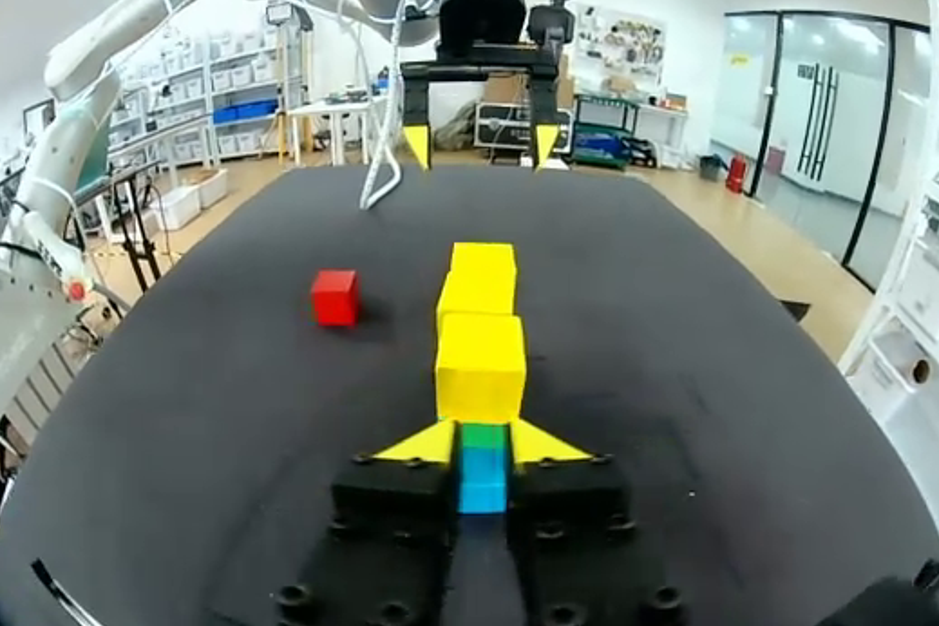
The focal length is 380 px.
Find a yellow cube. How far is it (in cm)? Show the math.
Position in the image: (482, 346)
Edges: (435, 367), (525, 370)
Span in the image = sqrt((525 - 435)**2 + (370 - 367)**2) = 90 px
Actual span ~ 2.8 cm
Depth = focal length * actual span / span in the image = 380 * 2.8 / 90 = 11.8 cm
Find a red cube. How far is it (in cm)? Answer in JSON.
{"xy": [337, 286], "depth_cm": 26.3}
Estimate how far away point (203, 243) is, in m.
0.372
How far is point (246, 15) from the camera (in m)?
2.830
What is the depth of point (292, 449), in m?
0.175
